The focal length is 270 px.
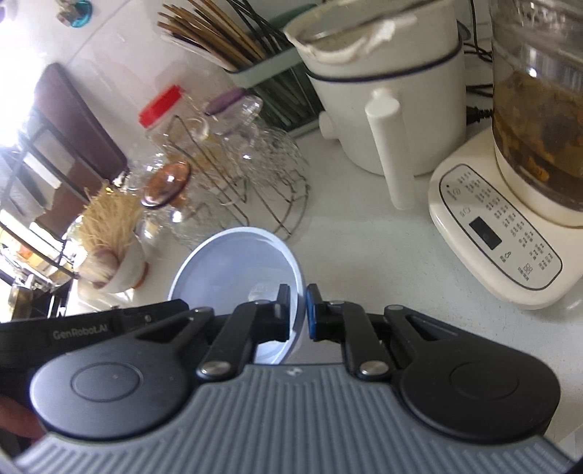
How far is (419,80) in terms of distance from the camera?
0.180m

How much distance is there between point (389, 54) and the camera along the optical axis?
167 millimetres

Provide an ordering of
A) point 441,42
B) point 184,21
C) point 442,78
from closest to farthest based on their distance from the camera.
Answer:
point 441,42
point 442,78
point 184,21

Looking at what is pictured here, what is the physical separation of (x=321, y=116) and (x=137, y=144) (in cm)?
39.9

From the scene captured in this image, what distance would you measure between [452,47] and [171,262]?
44.6cm

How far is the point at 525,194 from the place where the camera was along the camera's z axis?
0.536 ft

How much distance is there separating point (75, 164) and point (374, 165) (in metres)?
0.520

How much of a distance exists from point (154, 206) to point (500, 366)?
0.835 ft

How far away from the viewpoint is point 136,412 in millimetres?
36

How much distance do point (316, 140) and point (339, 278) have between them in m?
0.223

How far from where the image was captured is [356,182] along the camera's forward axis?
315 millimetres

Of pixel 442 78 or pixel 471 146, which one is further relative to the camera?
pixel 471 146

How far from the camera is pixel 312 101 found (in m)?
0.373

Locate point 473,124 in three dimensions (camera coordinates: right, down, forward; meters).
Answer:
(0.220, -0.123, 0.265)

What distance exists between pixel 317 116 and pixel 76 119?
1.481 feet

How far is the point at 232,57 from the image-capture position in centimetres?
31.3

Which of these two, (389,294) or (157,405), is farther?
(389,294)

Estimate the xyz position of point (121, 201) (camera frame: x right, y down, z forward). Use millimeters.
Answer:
(-267, -34, 350)

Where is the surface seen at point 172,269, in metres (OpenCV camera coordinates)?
(-0.185, 0.068, 0.374)

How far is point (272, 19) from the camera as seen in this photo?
0.327m

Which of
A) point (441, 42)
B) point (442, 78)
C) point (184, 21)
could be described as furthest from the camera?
point (184, 21)

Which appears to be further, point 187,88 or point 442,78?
point 187,88

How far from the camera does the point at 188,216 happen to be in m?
0.259
